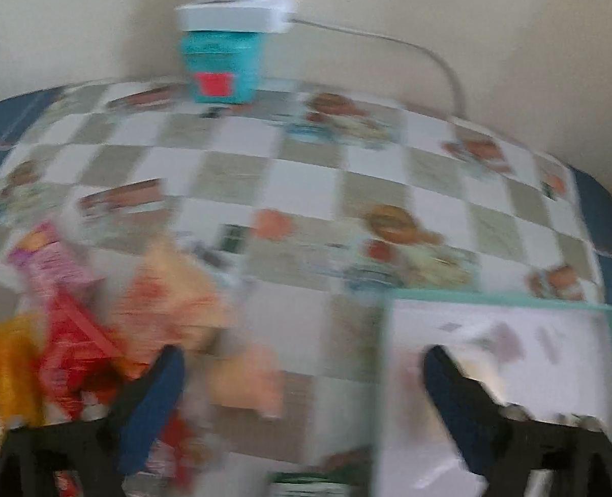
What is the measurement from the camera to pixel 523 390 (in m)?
0.194

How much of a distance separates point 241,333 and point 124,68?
417 millimetres

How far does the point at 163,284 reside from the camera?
0.149 m

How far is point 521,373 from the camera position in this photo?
202 mm

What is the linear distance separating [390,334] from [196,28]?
0.340 m

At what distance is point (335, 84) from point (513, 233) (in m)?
0.277

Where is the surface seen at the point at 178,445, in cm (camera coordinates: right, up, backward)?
(-7.4, -11.4, -14.4)

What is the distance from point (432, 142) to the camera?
0.328m

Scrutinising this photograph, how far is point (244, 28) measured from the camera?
0.250 m

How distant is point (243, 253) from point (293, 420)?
4.95 inches

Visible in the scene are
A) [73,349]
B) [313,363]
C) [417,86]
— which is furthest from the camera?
[417,86]

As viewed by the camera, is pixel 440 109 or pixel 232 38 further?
pixel 440 109

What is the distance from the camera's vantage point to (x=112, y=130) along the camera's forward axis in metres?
0.297

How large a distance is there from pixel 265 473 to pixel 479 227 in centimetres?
27.9

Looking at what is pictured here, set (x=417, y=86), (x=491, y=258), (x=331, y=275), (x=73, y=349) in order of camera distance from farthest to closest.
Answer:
(x=417, y=86) → (x=491, y=258) → (x=331, y=275) → (x=73, y=349)

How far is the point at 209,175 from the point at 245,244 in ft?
0.270

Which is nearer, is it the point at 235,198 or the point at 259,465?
the point at 259,465

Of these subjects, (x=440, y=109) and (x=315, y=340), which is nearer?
(x=315, y=340)

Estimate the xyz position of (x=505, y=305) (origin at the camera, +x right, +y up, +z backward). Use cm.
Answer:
(16.2, -4.4, -21.3)

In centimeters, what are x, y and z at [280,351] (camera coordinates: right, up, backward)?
(-1.7, -6.9, -20.1)

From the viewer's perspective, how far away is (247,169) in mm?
277

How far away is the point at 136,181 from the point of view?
261 millimetres

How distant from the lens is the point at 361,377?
0.646 ft
